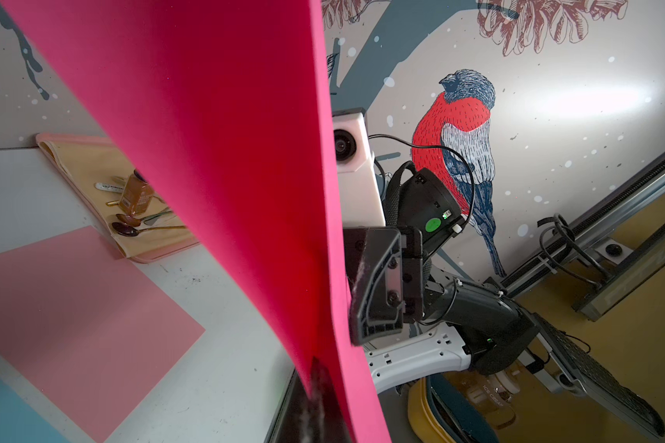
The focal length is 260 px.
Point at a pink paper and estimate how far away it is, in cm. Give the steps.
Pixel: (60, 303)
Opposite edges: (4, 252), (152, 387)
Size in the image = sqrt((152 - 4)^2 + (387 - 252)^2) = 200 px
Actual size ≈ 29.5 cm
Depth = focal length * actual size / size in the image = 260 * 29.5 / 200 = 38.4 cm
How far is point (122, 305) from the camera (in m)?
0.45
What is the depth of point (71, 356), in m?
0.36
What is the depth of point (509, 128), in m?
0.56
